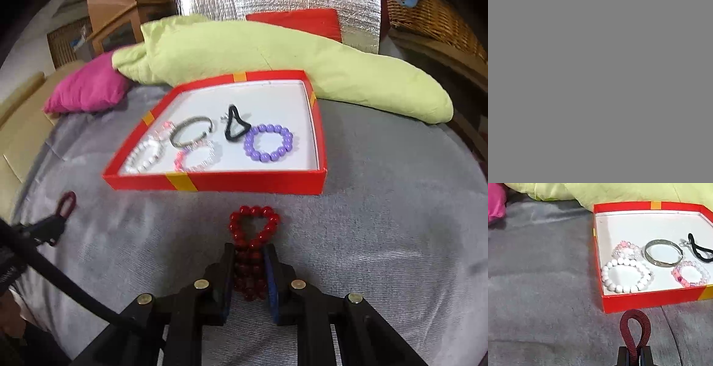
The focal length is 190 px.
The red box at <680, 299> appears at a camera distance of 208 millimetres.
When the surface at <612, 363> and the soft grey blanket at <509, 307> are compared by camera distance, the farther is the soft grey blanket at <509, 307>.
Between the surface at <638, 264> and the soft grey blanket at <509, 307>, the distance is 185 millimetres.
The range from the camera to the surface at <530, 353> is 169 millimetres.
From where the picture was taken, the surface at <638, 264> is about 262 millimetres away.
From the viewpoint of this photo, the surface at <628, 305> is 205 millimetres away.
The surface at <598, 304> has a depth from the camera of 219 millimetres.
